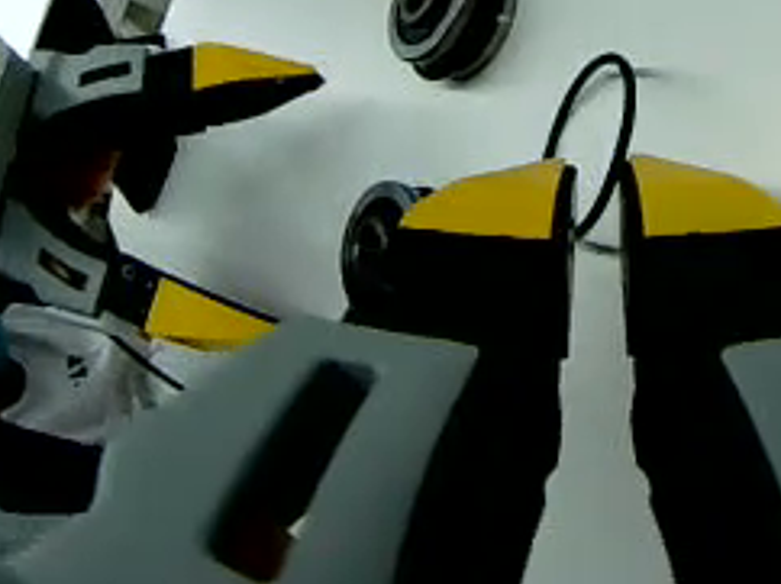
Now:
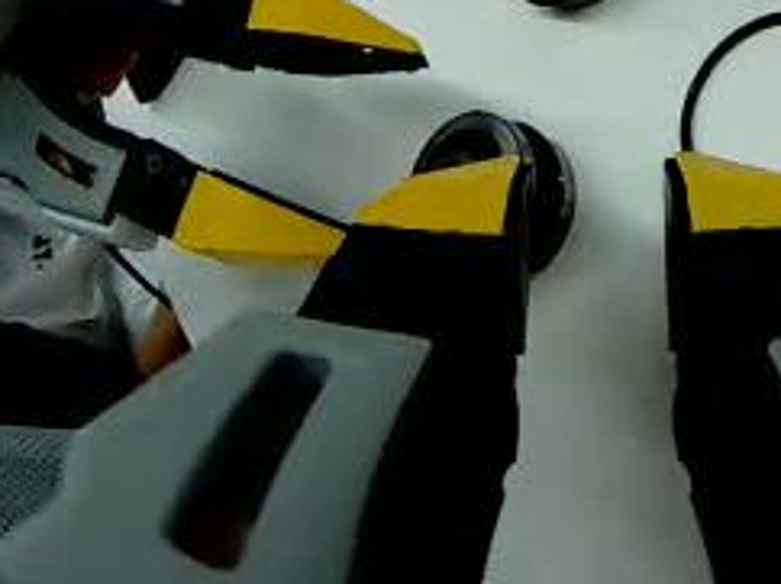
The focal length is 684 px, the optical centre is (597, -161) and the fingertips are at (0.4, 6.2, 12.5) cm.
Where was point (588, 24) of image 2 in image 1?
[474, 90]
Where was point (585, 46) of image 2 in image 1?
[472, 111]
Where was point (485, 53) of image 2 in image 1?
[389, 128]
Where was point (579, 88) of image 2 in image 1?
[467, 150]
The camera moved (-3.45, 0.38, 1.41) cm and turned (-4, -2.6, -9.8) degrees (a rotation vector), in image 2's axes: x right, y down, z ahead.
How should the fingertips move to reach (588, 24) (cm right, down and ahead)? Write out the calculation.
Same point in image 1: (474, 90)
Lens distortion: too large to triangulate
Estimated depth ≈ 17.5 cm
Right of the camera ≈ -0.2 cm
Down from the camera ≈ 4.9 cm
Offset = (right, down, depth) - fingertips = (-0.2, 4.9, 17.5) - (0.4, 6.2, 12.5) = (-0.6, -1.3, 5.0) cm
Between the fingers? no
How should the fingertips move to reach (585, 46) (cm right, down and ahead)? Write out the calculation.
Same point in image 1: (472, 111)
Lens distortion: too large to triangulate
Estimated depth ≈ 17.1 cm
Right of the camera ≈ -0.3 cm
Down from the camera ≈ 5.4 cm
Offset = (right, down, depth) - fingertips = (-0.3, 5.4, 17.1) - (0.4, 6.2, 12.5) = (-0.7, -0.8, 4.6) cm
Between the fingers? no
